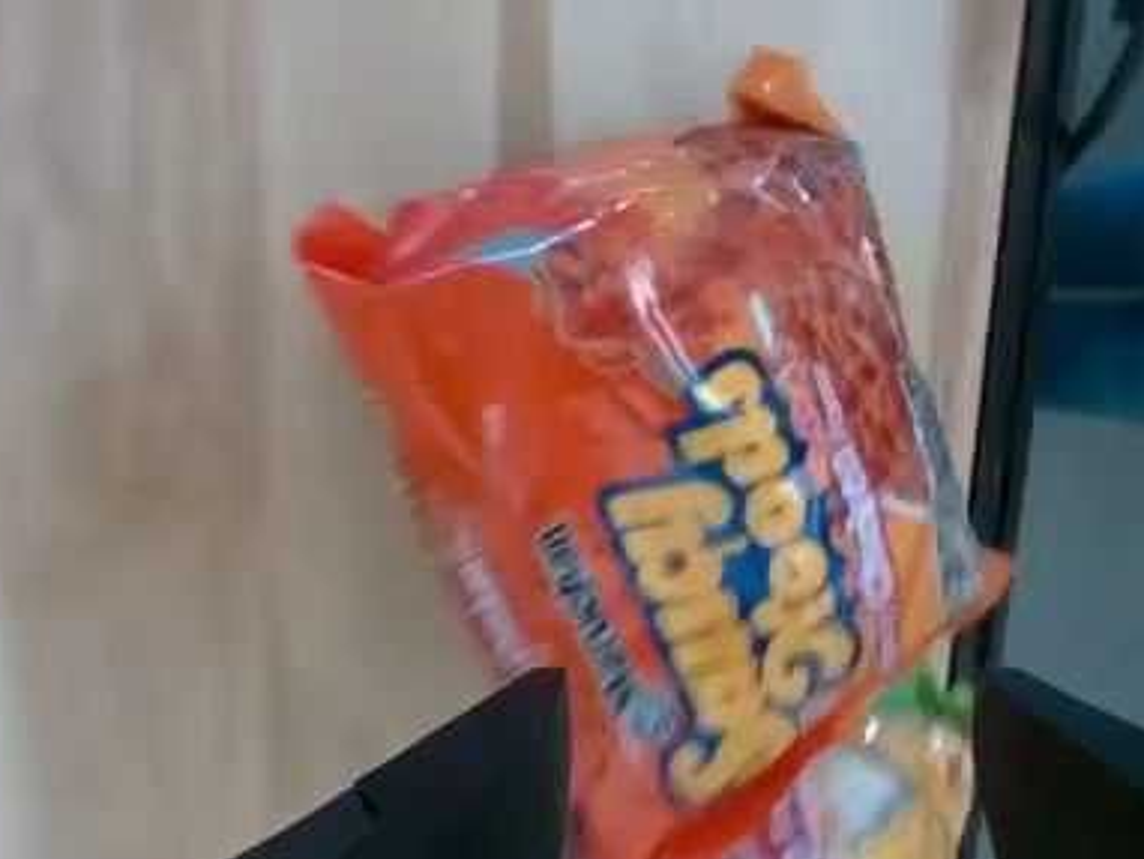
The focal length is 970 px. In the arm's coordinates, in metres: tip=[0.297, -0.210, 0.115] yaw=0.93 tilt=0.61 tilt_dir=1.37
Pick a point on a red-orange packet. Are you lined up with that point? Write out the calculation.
Red-orange packet: at (675, 510)
Where the gripper would land if it went straight down: (517, 618)
Error right in the image: about 0.027 m
Error up in the image: about 0.019 m
Image right, in the arm's axes = (cos(yaw), sin(yaw)) = (cos(0.93), sin(0.93)) = (0.598, 0.802)
Image up, in the arm's axes = (-sin(yaw), cos(yaw)) = (-0.802, 0.598)
Move = error right * image right + error up * image up = 0.027 * (0.598, 0.802) + 0.019 * (-0.802, 0.598) = (0.001, 0.033) m
Goal = tip + move = (0.297, -0.210) + (0.001, 0.033) = (0.298, -0.177) m
Distance to move = sqrt(0.001^2 + 0.033^2) = 0.033 m
Lined up (within 0.02 m)? 0.033 >= 0.02, so no
